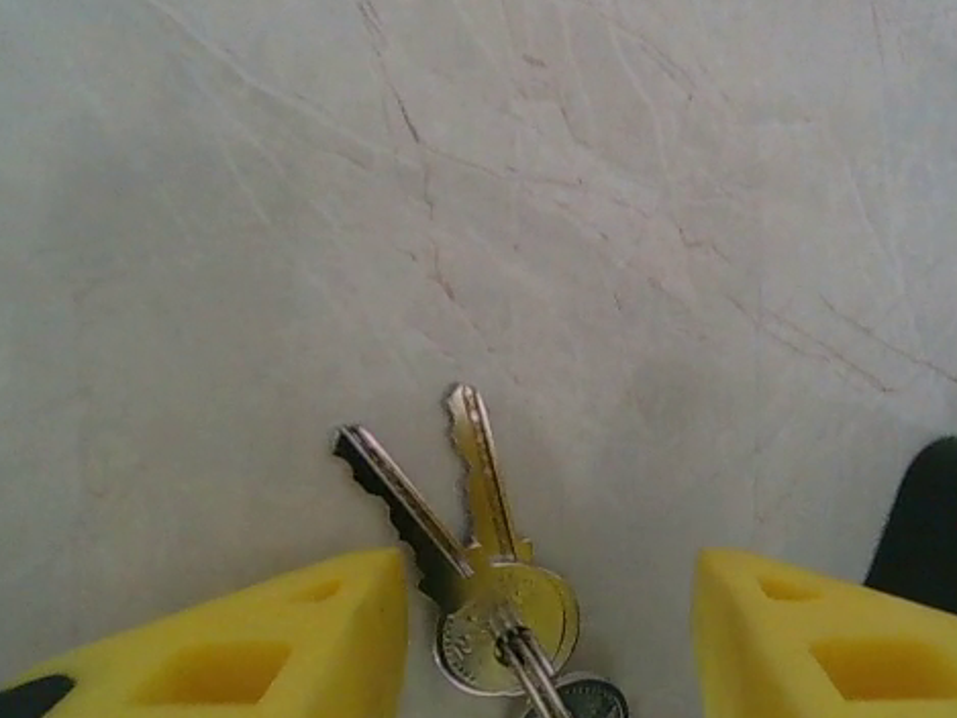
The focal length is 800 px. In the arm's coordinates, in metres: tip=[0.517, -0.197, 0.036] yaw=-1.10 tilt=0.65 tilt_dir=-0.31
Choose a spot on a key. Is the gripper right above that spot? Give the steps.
Key: at (592, 702)
Spot straight below the gripper: (524, 572)
Offset right in the image ≈ 0.011 m
Offset up in the image ≈ -0.020 m
Image right, in the arm's axes = (cos(yaw), sin(yaw)) = (cos(-1.10), sin(-1.10)) = (0.454, -0.891)
Image up, in the arm's axes = (-sin(yaw), cos(yaw)) = (0.891, 0.454)
Move = offset right * image right + offset up * image up = 0.011 * (0.454, -0.891) + (-0.020) * (0.891, 0.454) = (-0.013, -0.019) m
Goal = tip + move = (0.517, -0.197) + (-0.013, -0.019) = (0.504, -0.216) m
Length of the move = sqrt((-0.013)^2 + (-0.019)^2) = 0.023 m
Lined up (within 0.02 m)? 0.023 >= 0.02, so no
